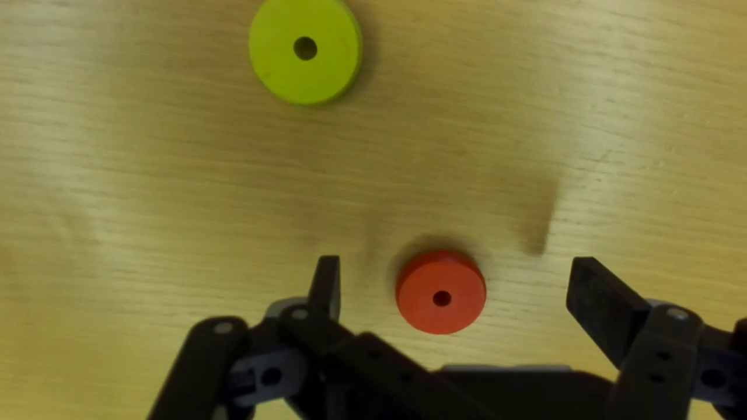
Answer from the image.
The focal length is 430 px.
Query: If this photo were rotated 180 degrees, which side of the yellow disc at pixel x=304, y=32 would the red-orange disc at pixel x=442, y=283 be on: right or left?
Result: left
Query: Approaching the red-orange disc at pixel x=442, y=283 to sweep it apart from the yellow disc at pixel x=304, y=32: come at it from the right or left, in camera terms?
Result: left
